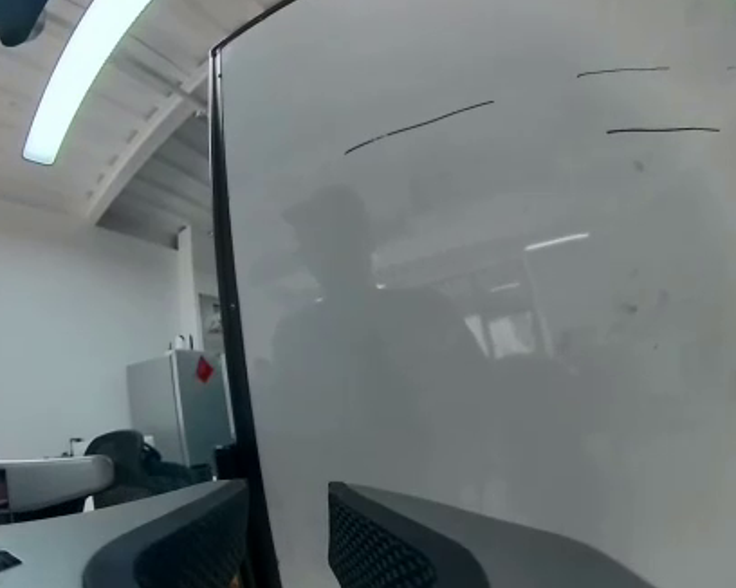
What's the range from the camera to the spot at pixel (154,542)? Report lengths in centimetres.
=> 3.4 cm
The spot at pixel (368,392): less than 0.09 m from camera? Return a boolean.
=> false
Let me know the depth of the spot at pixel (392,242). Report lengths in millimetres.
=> 211 mm
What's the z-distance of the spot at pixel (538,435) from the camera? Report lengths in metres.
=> 0.156 m
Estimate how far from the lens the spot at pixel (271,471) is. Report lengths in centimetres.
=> 19.1 cm
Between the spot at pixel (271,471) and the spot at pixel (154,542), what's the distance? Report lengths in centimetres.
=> 18.4 cm
